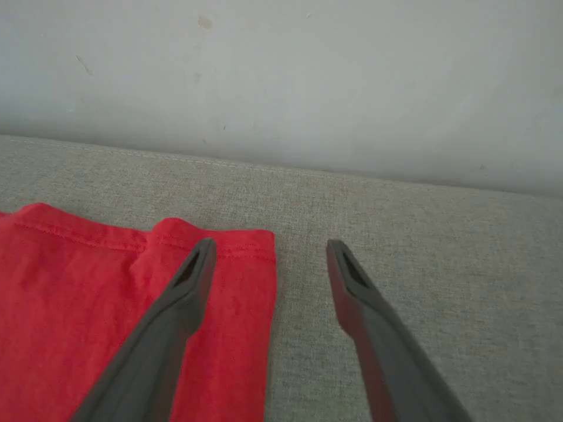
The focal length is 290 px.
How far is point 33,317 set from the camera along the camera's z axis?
155 millimetres

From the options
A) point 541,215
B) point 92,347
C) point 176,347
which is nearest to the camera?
point 176,347

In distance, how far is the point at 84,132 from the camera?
0.328 meters

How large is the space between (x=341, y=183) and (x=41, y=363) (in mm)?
216

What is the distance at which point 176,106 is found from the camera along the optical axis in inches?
10.77

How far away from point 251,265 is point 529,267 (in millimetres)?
184

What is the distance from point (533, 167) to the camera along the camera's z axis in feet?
0.940

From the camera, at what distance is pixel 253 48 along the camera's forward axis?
20.6 cm

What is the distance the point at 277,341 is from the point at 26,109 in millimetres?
367

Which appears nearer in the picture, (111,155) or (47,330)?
(47,330)

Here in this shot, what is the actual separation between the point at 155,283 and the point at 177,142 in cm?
20.5

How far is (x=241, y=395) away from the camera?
0.144 meters

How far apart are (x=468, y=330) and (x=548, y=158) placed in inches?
8.29

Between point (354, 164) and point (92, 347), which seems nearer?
point (92, 347)

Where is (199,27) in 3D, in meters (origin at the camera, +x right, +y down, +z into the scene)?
(-0.057, -0.127, 0.195)

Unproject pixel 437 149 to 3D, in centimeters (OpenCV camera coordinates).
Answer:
(14.9, -5.9, 28.2)

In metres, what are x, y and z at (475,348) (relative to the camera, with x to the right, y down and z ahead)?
(0.110, 0.078, 0.165)

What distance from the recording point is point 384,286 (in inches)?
6.96

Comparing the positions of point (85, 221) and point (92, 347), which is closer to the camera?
point (92, 347)

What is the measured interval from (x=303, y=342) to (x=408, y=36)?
197 mm

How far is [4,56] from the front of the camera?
23.7 cm

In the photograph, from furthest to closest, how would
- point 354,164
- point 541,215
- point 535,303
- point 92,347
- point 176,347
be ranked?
point 354,164
point 541,215
point 535,303
point 92,347
point 176,347

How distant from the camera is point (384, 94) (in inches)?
9.08
